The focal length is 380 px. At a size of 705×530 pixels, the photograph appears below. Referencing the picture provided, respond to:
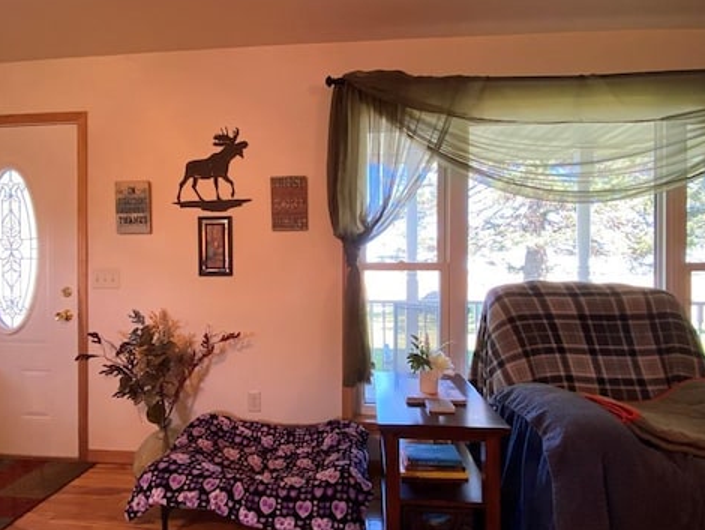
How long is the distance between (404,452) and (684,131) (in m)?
2.10

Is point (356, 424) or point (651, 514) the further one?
point (356, 424)

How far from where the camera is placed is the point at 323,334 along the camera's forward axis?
2.11 metres

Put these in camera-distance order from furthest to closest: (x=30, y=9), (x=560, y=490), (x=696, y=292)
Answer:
(x=696, y=292)
(x=30, y=9)
(x=560, y=490)

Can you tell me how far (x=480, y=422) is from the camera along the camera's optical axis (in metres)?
1.30

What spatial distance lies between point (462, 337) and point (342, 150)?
1.20m

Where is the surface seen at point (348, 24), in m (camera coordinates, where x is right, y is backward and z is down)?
(-0.03, -1.96, -1.21)

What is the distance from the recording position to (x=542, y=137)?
6.68ft

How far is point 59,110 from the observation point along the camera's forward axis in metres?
2.17

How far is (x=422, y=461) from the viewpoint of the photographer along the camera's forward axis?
55.3 inches

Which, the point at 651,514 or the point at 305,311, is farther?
the point at 305,311

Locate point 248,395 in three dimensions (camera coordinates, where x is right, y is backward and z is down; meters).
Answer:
(-0.59, -2.11, 0.74)

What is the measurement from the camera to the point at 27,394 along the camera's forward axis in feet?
7.04

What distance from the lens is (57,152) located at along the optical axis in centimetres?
217

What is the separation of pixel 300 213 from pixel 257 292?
501 mm

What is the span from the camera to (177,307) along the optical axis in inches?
84.4

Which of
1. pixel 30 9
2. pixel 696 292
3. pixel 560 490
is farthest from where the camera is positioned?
pixel 696 292

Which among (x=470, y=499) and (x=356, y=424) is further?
(x=356, y=424)

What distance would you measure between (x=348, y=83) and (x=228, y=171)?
80cm

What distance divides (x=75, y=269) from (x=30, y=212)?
45 cm

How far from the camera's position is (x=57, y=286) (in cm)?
216

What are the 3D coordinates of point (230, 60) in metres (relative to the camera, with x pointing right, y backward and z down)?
(-0.69, -2.13, -1.14)

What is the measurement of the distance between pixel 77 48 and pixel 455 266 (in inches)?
95.7
